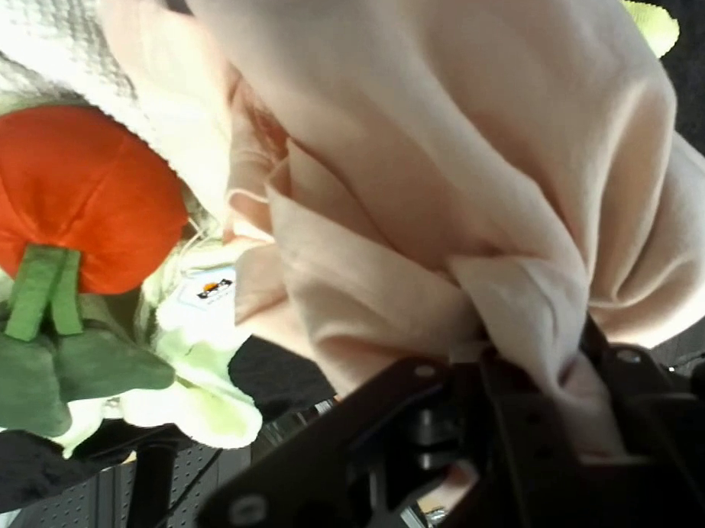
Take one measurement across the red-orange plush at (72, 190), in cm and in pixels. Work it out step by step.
Actual size ≈ 7.2 cm
Edges: (3, 268), (127, 131)
Apparent size = sqrt((127 - 3)^2 + (268 - 131)^2) = 185 px
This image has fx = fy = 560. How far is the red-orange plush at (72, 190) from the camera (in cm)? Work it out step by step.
Depth = focal length * actual size / apparent size = 560 * 7.2 / 185 = 21.8 cm
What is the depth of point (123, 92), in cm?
19.8
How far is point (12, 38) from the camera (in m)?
0.185
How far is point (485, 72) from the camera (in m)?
0.140
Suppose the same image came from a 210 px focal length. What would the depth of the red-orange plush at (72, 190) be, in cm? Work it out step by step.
Depth = focal length * actual size / apparent size = 210 * 7.2 / 185 = 8.2 cm
